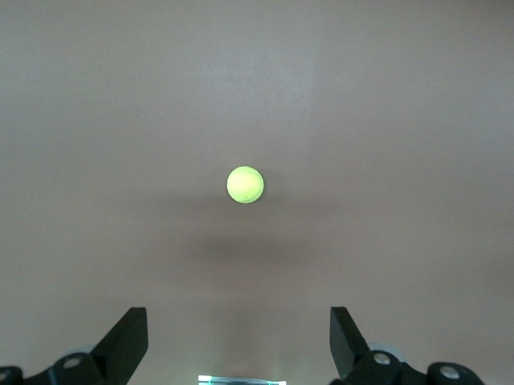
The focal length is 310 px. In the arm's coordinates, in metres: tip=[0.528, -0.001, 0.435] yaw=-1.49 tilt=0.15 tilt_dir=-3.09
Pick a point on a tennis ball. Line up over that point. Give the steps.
Tennis ball: pixel (245, 182)
Going straight down, the gripper lands at: (254, 178)
Offset right in the picture ≈ -0.016 m
Offset up in the picture ≈ -0.007 m
Picture right, in the arm's axes = (cos(yaw), sin(yaw)) = (cos(-1.49), sin(-1.49)) = (0.081, -0.997)
Picture up, in the arm's axes = (-sin(yaw), cos(yaw)) = (0.997, 0.081)
Move = offset right × picture right + offset up × picture up = -0.016 × (0.081, -0.997) + (-0.007) × (0.997, 0.081) = (-0.008, 0.015) m
Target = tip + move = (0.528, -0.001) + (-0.008, 0.015) = (0.520, 0.014) m
Distance to move = √((-0.008)² + 0.015²) = 0.017 m
Lined up to begin with (within 0.02 m)? 0.017 < 0.02, so yes
